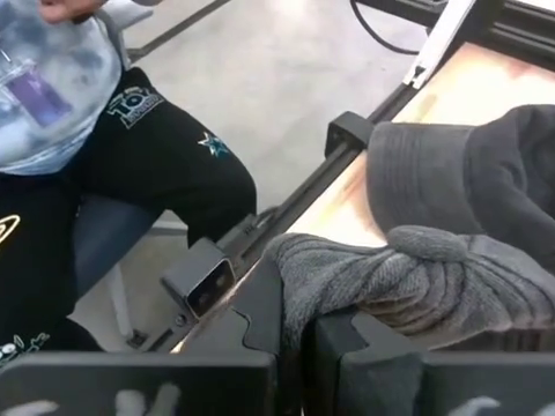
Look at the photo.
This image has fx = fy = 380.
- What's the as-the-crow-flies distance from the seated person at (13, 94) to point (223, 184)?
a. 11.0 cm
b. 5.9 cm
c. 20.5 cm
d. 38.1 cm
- d. 38.1 cm
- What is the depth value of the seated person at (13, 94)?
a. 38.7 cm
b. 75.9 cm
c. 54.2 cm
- c. 54.2 cm
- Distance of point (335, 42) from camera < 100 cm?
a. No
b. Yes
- a. No
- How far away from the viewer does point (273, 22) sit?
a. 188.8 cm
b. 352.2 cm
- a. 188.8 cm
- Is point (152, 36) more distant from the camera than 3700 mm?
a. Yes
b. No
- b. No
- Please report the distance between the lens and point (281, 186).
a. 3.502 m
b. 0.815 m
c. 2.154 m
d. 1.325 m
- d. 1.325 m
